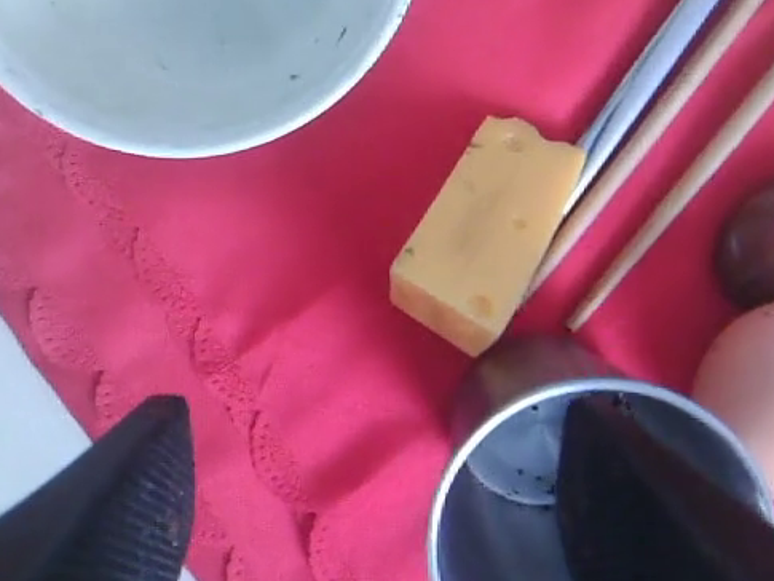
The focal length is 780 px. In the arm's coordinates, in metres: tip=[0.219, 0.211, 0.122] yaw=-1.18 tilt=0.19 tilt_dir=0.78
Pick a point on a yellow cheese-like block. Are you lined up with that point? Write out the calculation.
Yellow cheese-like block: pixel (463, 272)
Spot straight below the gripper: (399, 295)
Error right in the image ≈ 0.016 m
Error up in the image ≈ 0.008 m
Image right, in the arm's axes = (cos(yaw), sin(yaw)) = (cos(-1.18), sin(-1.18)) = (0.381, -0.925)
Image up, in the arm's axes = (-sin(yaw), cos(yaw)) = (0.925, 0.381)
Move = error right × image right + error up × image up = 0.016 × (0.381, -0.925) + 0.008 × (0.925, 0.381) = (0.013, -0.012) m
New position = tip + move = (0.219, 0.211) + (0.013, -0.012) = (0.232, 0.199) m
Length of the move = √(0.013² + (-0.012)²) = 0.018 m
Lined up (within 0.02 m)? 0.018 < 0.02, so yes
